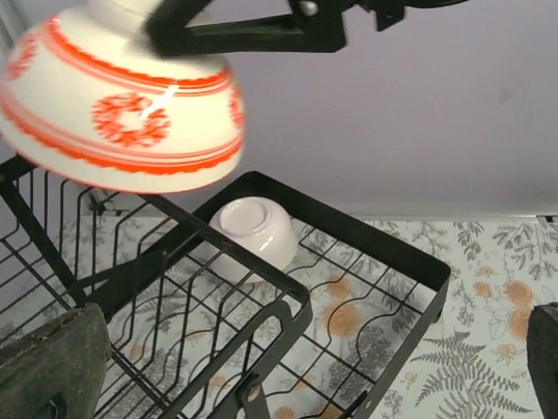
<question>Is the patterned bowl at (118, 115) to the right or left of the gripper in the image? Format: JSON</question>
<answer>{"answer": "left"}</answer>
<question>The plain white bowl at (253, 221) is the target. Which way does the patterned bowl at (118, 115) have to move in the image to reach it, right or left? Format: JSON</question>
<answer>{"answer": "right"}</answer>
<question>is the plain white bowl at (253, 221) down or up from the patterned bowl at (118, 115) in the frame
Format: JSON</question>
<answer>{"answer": "down"}</answer>
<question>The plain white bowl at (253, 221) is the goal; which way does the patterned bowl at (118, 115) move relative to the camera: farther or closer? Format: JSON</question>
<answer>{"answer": "farther"}</answer>
